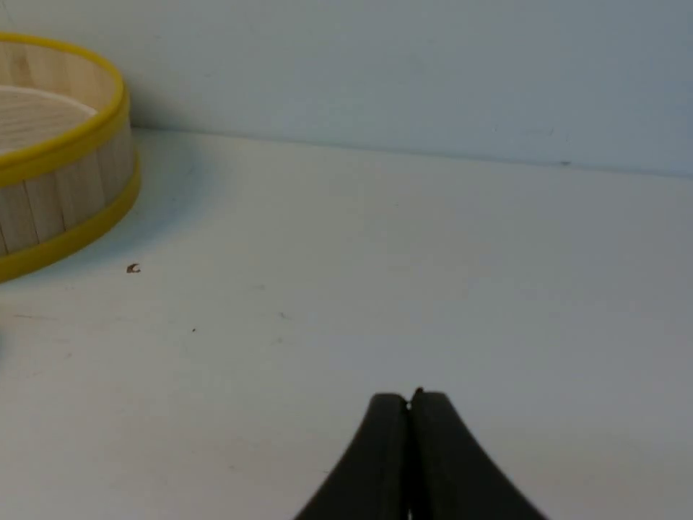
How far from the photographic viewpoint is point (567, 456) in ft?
1.011

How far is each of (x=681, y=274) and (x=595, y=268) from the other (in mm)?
61

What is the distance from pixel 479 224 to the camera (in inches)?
19.15

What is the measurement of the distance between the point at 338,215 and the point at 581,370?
21.0 centimetres

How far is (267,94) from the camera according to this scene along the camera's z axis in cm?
56.2

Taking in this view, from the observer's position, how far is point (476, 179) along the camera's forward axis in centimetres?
55.0

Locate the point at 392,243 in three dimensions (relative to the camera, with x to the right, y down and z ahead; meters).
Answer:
(0.032, -0.011, 0.458)

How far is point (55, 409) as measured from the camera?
320mm

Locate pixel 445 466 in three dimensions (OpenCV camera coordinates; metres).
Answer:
(0.013, 0.028, 0.087)

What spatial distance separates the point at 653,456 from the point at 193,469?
0.713 feet

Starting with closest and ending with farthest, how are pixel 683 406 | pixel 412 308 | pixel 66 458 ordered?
pixel 66 458 < pixel 683 406 < pixel 412 308

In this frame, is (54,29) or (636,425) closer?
(636,425)

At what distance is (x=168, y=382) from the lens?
1.106 feet

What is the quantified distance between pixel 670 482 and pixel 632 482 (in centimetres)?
1.9

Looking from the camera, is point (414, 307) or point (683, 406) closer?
point (683, 406)

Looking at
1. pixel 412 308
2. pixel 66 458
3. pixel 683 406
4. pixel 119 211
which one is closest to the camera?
pixel 66 458

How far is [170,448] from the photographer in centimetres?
30.3

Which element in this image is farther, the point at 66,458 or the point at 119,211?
the point at 119,211

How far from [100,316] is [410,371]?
17.6 centimetres

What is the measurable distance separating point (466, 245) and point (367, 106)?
170 millimetres

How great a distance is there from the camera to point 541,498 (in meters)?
0.287

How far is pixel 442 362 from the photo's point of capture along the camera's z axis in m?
0.359

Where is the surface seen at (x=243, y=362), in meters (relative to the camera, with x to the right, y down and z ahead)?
(-0.055, 0.055, 0.352)
